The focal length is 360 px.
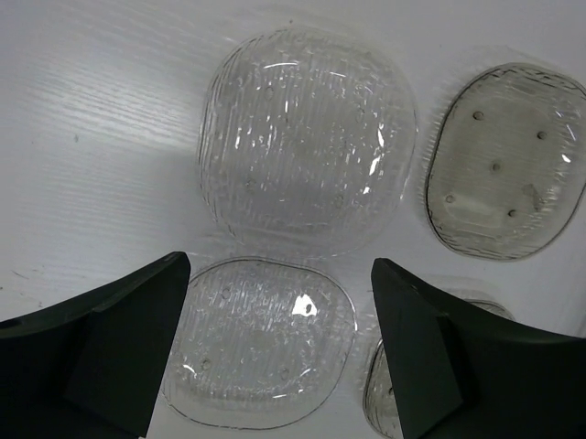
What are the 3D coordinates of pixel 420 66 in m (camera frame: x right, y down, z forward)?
(0.089, -0.110, 0.250)

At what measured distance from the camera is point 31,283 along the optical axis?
0.774 feet

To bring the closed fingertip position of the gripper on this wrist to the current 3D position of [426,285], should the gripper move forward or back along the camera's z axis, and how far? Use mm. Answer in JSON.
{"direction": "back", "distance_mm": 43}

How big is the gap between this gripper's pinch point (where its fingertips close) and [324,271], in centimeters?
13.2

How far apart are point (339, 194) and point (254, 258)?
0.077m

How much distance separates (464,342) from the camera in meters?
0.069

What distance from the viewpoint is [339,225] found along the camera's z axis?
269 mm

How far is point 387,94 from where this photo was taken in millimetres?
250

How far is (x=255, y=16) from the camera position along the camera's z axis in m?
0.221

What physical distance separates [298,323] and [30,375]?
233 mm

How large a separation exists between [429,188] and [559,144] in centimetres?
11.9

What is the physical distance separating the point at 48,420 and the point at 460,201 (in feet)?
0.938

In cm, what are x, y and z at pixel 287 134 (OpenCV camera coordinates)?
(-0.4, -6.0, 24.4)

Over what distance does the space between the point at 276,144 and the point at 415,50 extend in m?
0.116

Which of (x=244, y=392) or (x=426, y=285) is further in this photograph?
(x=244, y=392)

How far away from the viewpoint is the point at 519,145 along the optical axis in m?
0.282

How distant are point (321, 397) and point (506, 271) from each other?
195 millimetres

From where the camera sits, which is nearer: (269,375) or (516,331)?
(516,331)

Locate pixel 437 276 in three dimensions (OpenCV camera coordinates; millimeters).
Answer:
(120, 45, 299)

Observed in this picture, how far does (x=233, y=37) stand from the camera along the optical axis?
22.2cm

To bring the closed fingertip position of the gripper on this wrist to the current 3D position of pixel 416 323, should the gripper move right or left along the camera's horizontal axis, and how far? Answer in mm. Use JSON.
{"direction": "right", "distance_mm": 39}

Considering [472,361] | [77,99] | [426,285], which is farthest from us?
[77,99]

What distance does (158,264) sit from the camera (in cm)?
13.0

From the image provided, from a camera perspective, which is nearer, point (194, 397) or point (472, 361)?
point (472, 361)

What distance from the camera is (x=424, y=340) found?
0.090m

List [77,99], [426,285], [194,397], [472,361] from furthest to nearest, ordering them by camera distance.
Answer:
[194,397] > [77,99] > [426,285] > [472,361]

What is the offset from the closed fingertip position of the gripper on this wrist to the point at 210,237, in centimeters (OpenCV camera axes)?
(-5.2, -0.7, 10.2)
